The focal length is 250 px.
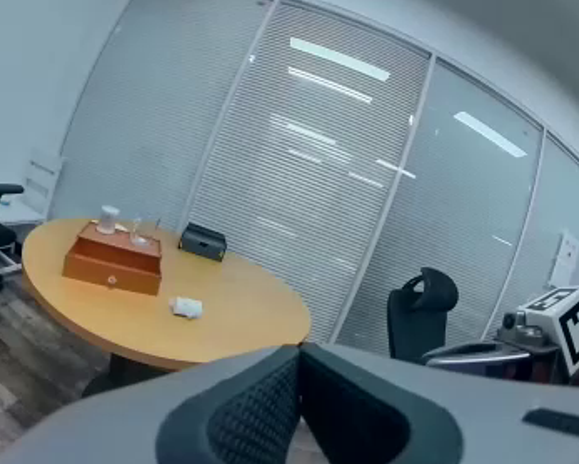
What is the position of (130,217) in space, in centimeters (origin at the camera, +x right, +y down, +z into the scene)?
(-97.7, -7.7, 140.7)

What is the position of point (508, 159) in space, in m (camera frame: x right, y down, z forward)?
(1.492, -0.473, 1.353)

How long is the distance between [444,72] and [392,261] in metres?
1.276

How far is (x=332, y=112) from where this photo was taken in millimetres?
1338

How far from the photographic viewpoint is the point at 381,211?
1.389m

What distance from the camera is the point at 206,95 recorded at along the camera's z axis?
4.390 ft

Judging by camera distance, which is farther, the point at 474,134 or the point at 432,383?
the point at 474,134

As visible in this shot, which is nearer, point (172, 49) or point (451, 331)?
point (172, 49)

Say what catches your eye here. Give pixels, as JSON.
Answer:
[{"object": "box", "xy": [117, 264]}]

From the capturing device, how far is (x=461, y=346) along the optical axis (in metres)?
0.261

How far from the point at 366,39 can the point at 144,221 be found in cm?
178.9

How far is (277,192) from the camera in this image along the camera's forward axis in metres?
1.385

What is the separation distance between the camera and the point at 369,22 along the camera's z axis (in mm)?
1246

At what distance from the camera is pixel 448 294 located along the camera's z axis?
88.3 centimetres

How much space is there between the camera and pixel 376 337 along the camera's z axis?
1468 millimetres

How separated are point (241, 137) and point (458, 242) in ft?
4.804

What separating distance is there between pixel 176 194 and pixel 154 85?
0.724 meters

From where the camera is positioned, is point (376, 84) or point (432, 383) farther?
point (376, 84)
